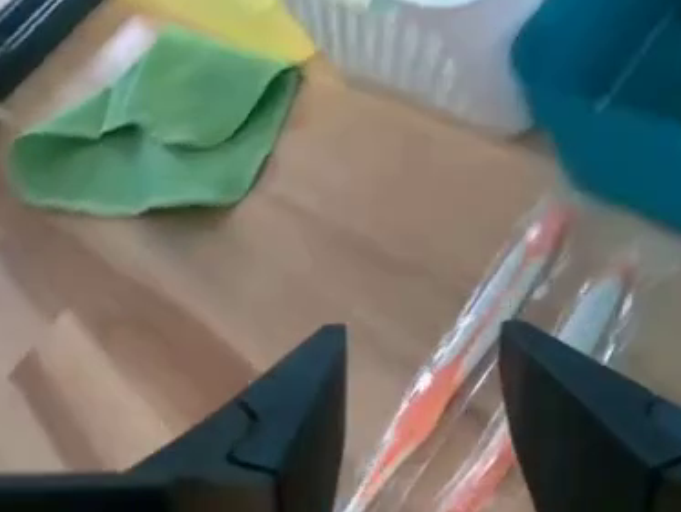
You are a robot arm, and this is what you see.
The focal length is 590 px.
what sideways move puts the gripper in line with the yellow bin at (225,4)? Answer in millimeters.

Maybe 91 millimeters left.

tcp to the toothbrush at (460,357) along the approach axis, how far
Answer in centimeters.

9.2 centimeters forward.

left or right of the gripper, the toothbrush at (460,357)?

Right, no doubt.

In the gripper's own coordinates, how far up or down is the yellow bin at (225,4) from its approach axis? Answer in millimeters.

Go 63 millimeters up.

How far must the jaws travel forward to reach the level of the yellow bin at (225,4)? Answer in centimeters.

23.9 centimeters along the approach axis.

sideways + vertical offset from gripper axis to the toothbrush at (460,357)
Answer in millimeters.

Shift 20 millimeters right and 60 millimeters down.

